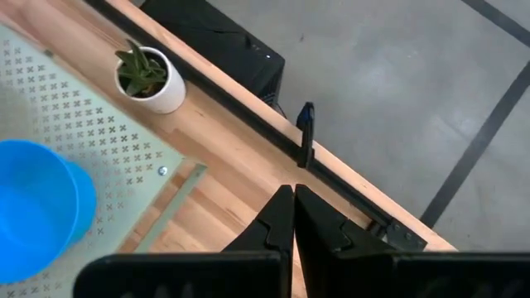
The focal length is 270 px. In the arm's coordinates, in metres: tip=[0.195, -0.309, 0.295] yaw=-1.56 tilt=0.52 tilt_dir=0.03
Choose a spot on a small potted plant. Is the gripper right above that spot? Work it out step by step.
Small potted plant: pixel (149, 78)
Where the gripper would land: (279, 195)
Offset right in the image ≈ -0.171 m
Offset up in the image ≈ 0.151 m
Image right, in the arm's axes = (cos(yaw), sin(yaw)) = (cos(-1.56), sin(-1.56)) = (0.011, -1.000)
Image up, in the arm's axes = (-sin(yaw), cos(yaw)) = (1.000, 0.011)
Move = offset right * image right + offset up * image up = -0.171 * (0.011, -1.000) + 0.151 * (1.000, 0.011) = (0.149, 0.173) m
New position = tip + move = (0.195, -0.309) + (0.149, 0.173) = (0.344, -0.136) m
Distance to move = sqrt(0.149^2 + 0.173^2) = 0.228 m
Lined up (within 0.02 m)? 0.228 >= 0.02, so no
